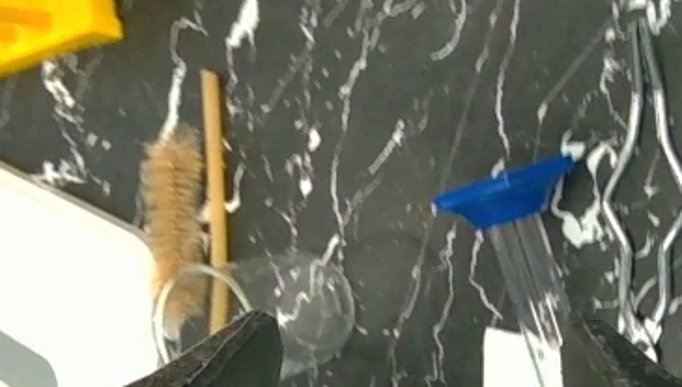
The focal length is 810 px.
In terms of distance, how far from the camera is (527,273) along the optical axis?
1.044 feet

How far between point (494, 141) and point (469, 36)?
0.143 feet

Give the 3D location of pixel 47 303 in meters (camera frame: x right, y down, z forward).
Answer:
(-0.165, 0.064, 0.487)

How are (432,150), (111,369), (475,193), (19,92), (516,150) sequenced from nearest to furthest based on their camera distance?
1. (475,193)
2. (516,150)
3. (432,150)
4. (111,369)
5. (19,92)

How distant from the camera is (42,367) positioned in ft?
1.61

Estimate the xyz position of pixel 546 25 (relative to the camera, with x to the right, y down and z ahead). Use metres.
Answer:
(0.079, -0.065, 0.307)

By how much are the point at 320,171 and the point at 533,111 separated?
0.355 feet

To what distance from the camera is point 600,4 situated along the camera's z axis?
11.56 inches

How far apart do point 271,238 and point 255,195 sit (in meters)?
0.02

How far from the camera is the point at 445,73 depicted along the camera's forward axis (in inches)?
13.21

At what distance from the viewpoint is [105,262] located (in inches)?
18.07

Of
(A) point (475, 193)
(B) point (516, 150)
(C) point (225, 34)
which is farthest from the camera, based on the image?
(C) point (225, 34)

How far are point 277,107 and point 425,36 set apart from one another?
8.5 centimetres

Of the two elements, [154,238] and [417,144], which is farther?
[154,238]

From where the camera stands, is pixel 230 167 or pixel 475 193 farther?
pixel 230 167

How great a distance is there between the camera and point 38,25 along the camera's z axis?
464mm

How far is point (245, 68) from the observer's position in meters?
0.40

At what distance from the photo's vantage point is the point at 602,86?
295mm

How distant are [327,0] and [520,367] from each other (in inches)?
7.11

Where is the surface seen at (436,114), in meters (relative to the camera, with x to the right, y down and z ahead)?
(0.041, -0.033, 0.339)

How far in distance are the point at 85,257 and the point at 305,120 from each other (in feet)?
0.55

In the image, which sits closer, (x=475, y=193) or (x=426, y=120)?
(x=475, y=193)

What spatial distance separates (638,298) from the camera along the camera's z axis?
291 millimetres
